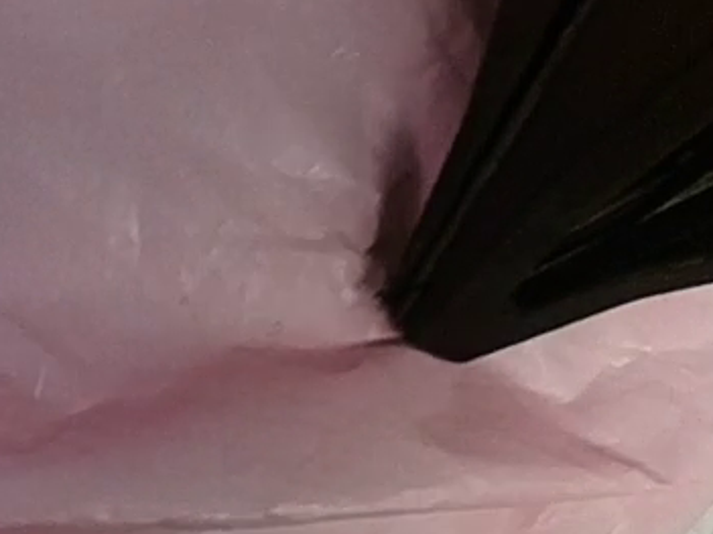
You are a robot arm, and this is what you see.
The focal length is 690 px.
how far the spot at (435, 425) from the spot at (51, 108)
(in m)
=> About 0.083 metres
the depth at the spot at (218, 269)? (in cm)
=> About 10.8 centimetres
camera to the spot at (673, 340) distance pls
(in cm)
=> About 13.8 centimetres
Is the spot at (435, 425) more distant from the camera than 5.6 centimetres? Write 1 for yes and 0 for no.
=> 1
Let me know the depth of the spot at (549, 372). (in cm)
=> About 12.6 centimetres
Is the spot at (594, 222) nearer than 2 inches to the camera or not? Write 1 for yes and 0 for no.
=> 0
